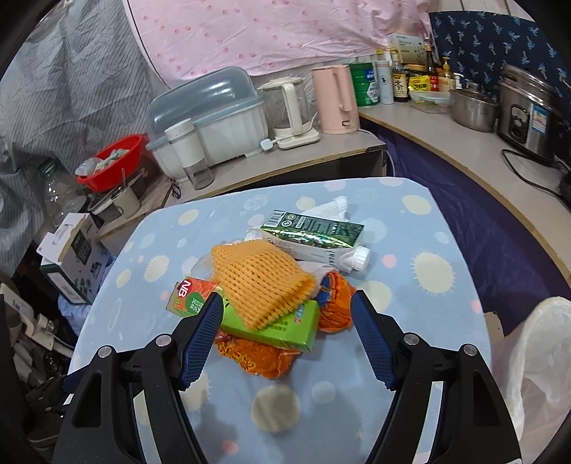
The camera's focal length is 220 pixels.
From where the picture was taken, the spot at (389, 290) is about twenty-four centimetres away.
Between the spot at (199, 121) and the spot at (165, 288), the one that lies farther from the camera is the spot at (199, 121).
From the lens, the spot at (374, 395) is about sixteen centimetres away.
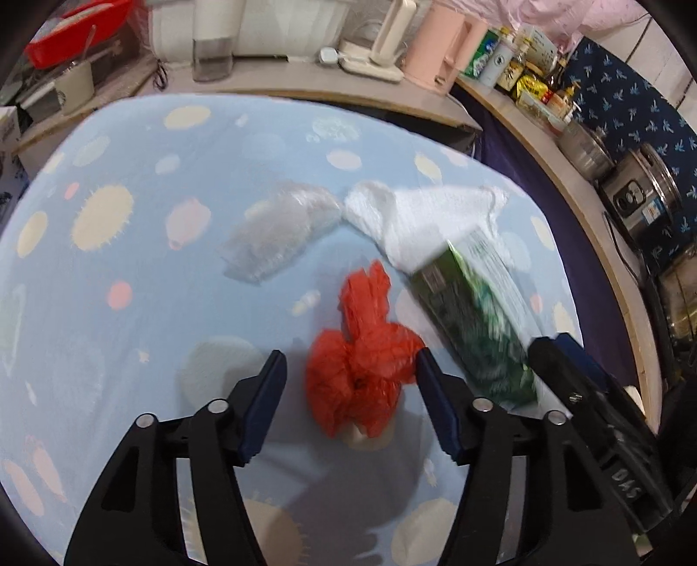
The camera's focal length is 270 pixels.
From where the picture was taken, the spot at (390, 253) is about eighteen centimetres away.
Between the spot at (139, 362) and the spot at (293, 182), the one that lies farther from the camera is the spot at (293, 182).
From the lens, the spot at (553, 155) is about forty-four centimetres away.
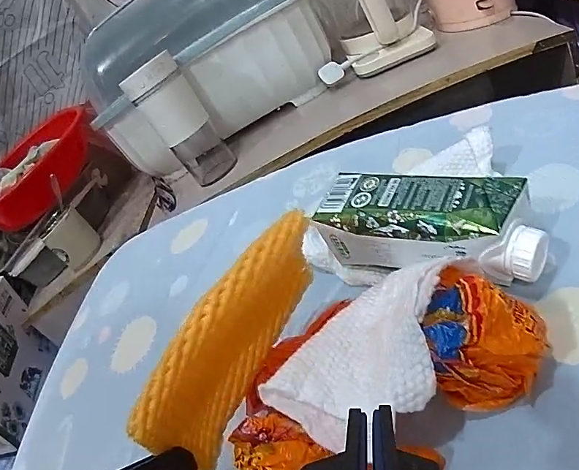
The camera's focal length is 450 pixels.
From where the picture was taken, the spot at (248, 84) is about sixty-eight centimetres away.
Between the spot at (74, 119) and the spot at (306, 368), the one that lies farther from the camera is the spot at (74, 119).
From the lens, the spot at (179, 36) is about sixty-seven centimetres away.
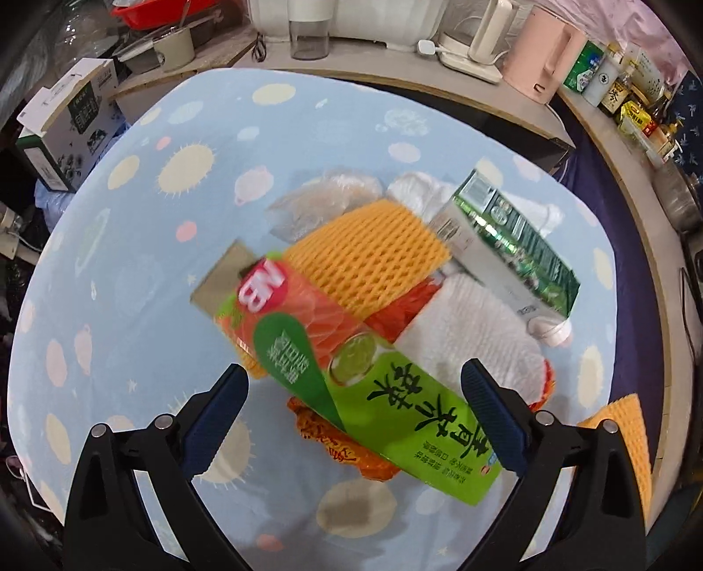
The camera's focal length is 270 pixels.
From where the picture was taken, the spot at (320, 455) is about fourteen centimetres away.
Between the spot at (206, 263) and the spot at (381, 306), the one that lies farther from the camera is the spot at (206, 263).
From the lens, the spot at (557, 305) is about fourteen centimetres away.
